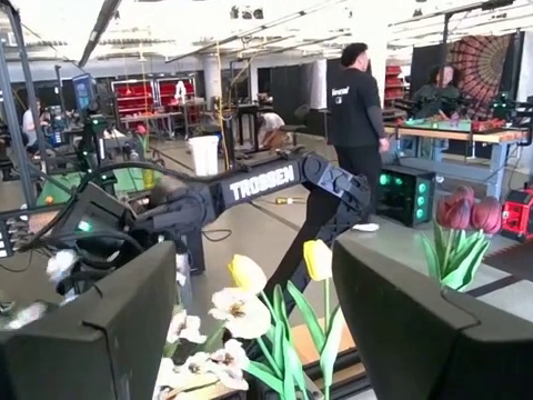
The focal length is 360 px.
Which way must you shift to be aligned with the leaf at (317, 327): left or right? Right
How far is the bloom at (317, 251) laterally from where the fingertips are, in inches? 3.9 inches right
In the image, to point at the leaf at (317, 327), up or down for the end effector? Down
After a 7 inches push forward along its pointing axis, is the end effector still shy of the leaf at (317, 327)? Yep
